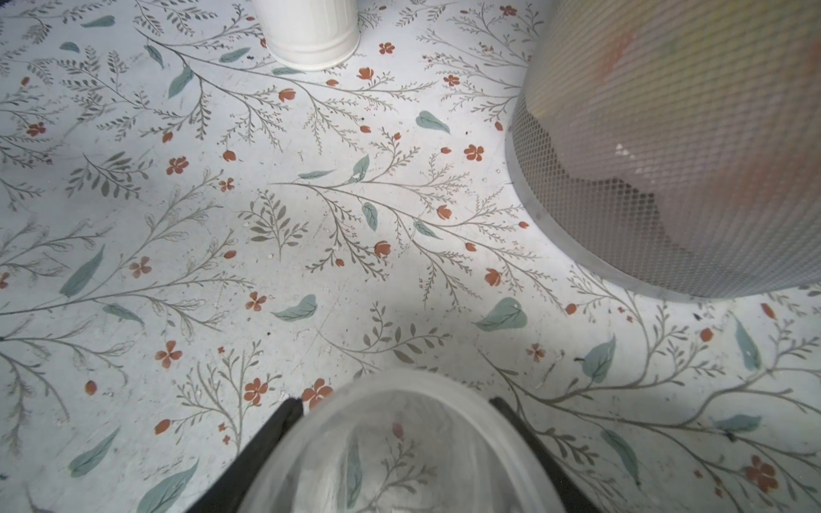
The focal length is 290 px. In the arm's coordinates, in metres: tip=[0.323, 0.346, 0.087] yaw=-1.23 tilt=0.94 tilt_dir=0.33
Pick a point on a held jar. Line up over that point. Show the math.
Held jar: pixel (400, 452)
Spot straight below the gripper: (397, 414)
Gap right in the picture ≈ 0.002 m
Gap up in the picture ≈ -0.016 m
Picture right, in the arm's axes = (cos(yaw), sin(yaw)) = (cos(-1.23), sin(-1.23)) = (0.334, -0.942)
Picture up, in the arm's axes = (-sin(yaw), cos(yaw)) = (0.942, 0.334)
Move = gap right × picture right + gap up × picture up = 0.002 × (0.334, -0.942) + (-0.016) × (0.942, 0.334) = (-0.014, -0.007) m
Target = tip + move = (0.323, 0.346) + (-0.014, -0.007) = (0.309, 0.339) m
Length of the move = √((-0.014)² + (-0.007)²) = 0.016 m
Lined up before the move (within 0.02 m)? 0.016 < 0.02, so yes
